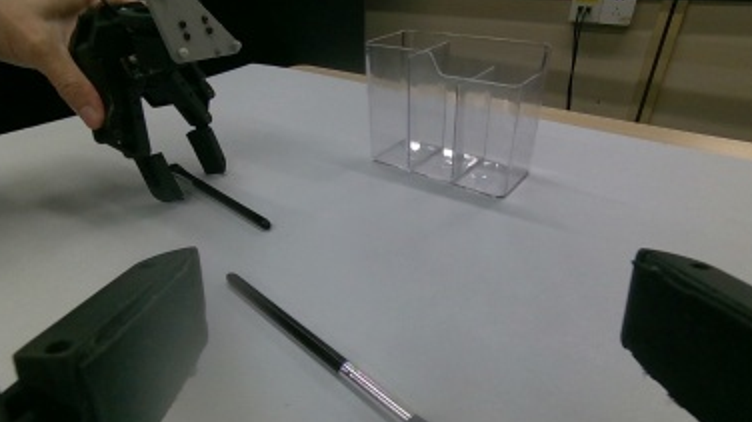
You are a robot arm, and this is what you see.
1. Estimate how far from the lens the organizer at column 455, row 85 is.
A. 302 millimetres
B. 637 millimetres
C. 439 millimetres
A
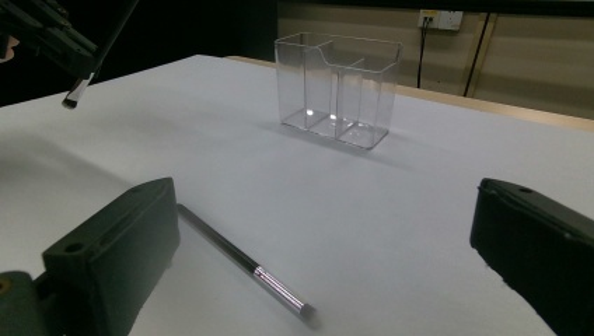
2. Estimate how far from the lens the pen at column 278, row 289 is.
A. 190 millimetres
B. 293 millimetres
A
